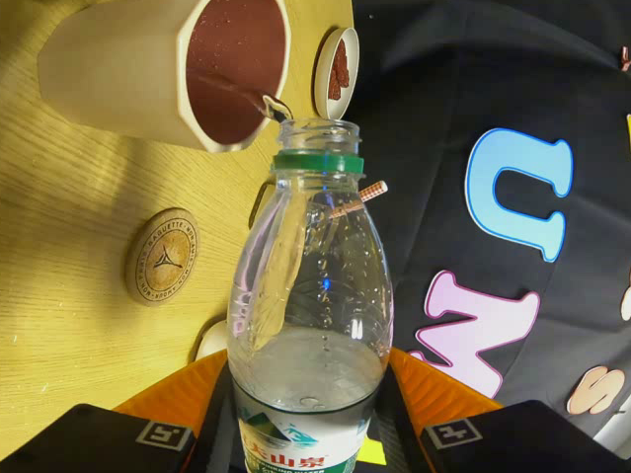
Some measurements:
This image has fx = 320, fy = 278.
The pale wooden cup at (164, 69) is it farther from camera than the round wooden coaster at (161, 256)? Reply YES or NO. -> NO.
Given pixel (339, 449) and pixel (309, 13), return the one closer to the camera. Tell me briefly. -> Closer: pixel (339, 449)
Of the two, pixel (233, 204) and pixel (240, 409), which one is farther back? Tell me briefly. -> It would be pixel (233, 204).
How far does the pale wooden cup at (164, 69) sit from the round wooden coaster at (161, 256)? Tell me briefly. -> It comes to 20.0 centimeters.
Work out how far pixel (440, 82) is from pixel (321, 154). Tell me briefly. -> That's roughly 79.6 centimeters.
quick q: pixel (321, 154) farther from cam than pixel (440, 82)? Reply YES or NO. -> NO.
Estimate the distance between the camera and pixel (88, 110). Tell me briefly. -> Pixel (88, 110) sits about 9.7 centimeters away.
